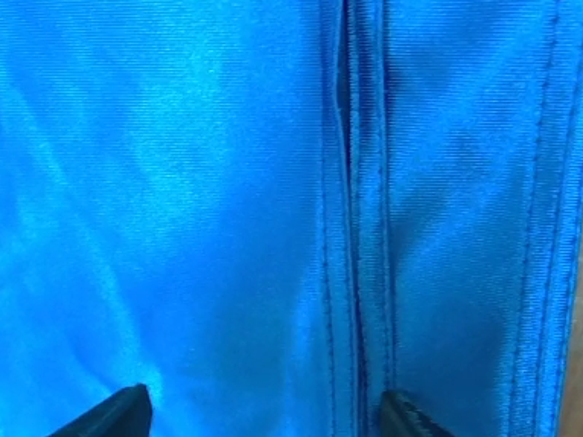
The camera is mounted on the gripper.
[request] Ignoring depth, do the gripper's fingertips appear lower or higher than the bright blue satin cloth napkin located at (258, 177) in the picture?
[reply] The gripper's fingertips are lower in the picture.
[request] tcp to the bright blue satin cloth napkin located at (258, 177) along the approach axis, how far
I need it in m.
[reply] Still 0.035 m.
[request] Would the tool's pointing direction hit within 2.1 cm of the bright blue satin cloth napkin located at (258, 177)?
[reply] no
